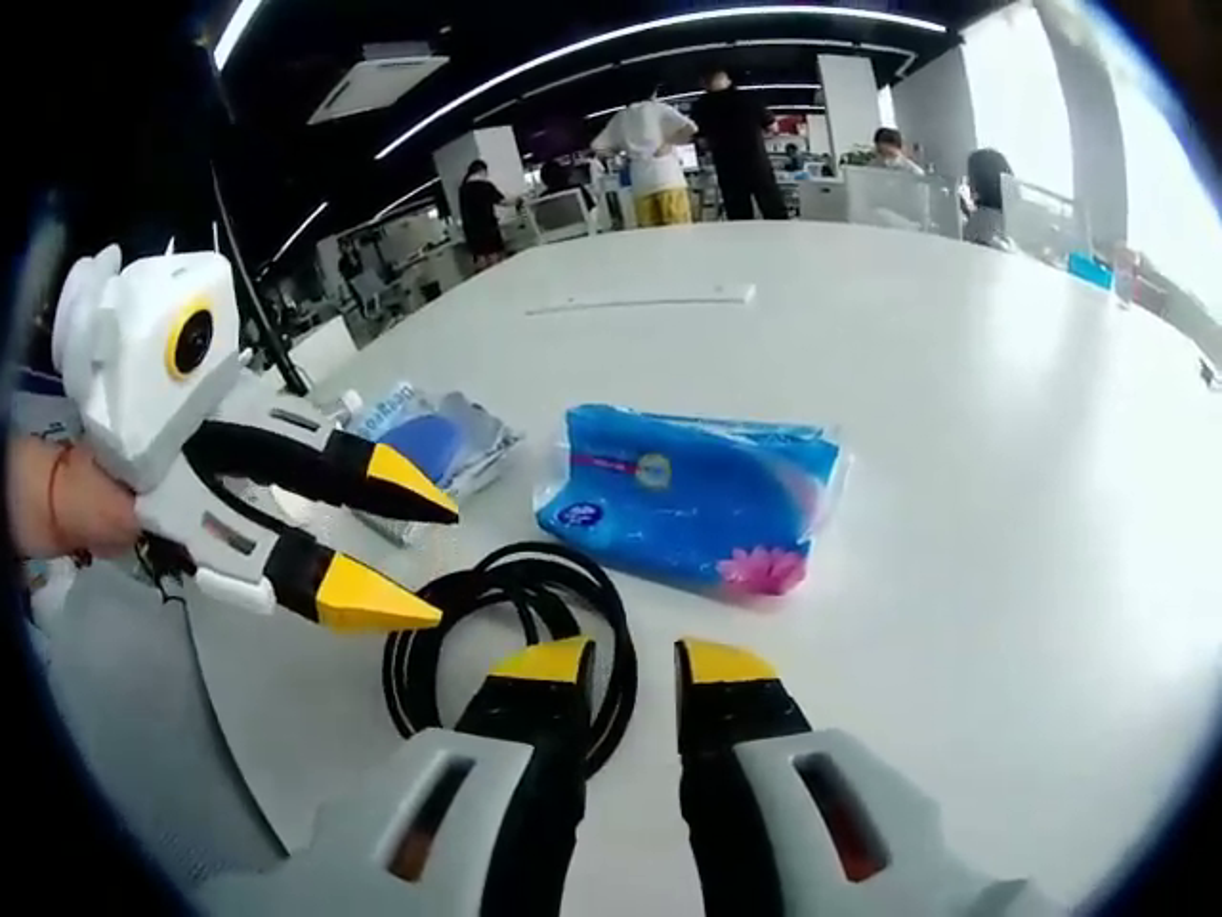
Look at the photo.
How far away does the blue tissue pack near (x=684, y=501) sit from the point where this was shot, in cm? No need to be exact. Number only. 19
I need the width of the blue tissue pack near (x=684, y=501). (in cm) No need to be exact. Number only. 8
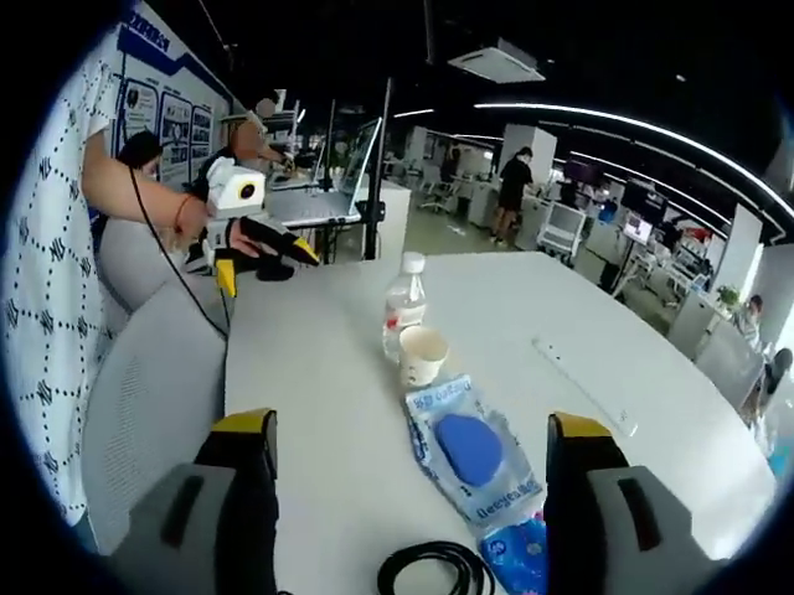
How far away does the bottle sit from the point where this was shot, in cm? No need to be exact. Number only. 36
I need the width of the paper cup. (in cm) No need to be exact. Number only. 6
